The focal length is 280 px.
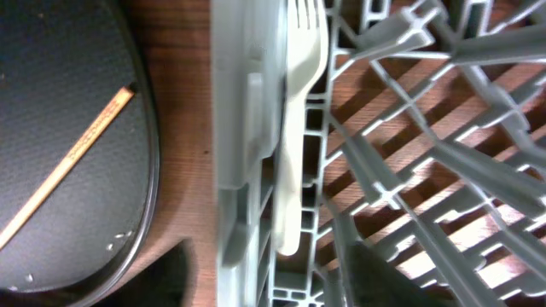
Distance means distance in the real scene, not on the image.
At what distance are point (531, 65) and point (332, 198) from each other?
13.7 centimetres

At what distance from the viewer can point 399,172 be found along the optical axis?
17.7 cm

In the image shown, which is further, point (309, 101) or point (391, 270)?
point (309, 101)

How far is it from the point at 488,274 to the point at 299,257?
5.35 inches

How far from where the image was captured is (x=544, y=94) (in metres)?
0.16

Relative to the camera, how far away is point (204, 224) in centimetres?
21.6

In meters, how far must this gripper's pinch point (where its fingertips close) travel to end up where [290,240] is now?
0.09

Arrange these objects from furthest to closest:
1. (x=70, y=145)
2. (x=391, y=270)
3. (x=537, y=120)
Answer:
(x=70, y=145)
(x=537, y=120)
(x=391, y=270)

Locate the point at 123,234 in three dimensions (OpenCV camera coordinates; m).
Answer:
(-0.121, 0.067, 0.226)

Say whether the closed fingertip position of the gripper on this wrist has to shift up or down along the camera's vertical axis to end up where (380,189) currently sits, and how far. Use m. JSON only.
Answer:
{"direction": "up", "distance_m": 0.022}

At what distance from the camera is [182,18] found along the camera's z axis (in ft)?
0.57

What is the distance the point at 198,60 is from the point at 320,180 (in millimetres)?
111

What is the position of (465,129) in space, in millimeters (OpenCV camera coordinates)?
(112, -14, 157)

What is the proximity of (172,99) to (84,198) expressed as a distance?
0.374 feet

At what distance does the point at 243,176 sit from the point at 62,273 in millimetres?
254

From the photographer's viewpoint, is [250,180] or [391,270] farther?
[250,180]

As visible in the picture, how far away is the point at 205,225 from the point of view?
0.709ft

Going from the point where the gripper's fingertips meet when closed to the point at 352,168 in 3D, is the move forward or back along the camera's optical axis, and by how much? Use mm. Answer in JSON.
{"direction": "forward", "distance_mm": 30}

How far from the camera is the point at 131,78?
0.19m

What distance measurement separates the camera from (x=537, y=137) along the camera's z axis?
0.17 m

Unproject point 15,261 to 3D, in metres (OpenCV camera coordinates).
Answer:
(-0.231, 0.098, 0.249)

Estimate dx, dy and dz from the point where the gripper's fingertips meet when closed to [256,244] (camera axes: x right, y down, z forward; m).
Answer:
(-0.007, 0.013, 0.051)

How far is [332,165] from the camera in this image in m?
0.19

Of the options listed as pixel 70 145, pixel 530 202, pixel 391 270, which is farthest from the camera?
pixel 70 145

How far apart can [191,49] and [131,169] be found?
100mm

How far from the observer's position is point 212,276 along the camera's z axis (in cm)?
23.0

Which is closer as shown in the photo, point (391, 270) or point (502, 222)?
point (391, 270)
